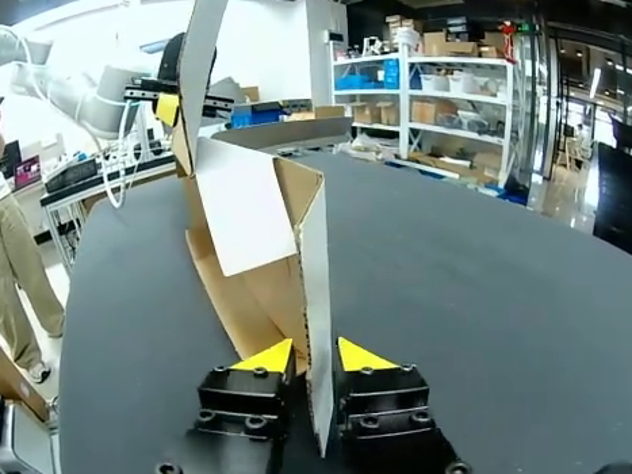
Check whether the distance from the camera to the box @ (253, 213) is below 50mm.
nope
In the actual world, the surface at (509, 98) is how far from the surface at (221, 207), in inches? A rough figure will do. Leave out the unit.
102
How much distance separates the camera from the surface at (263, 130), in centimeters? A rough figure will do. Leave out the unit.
195
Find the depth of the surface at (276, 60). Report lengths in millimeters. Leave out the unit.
3223
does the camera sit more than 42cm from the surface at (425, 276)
nope
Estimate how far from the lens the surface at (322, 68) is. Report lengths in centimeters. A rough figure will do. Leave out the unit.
338
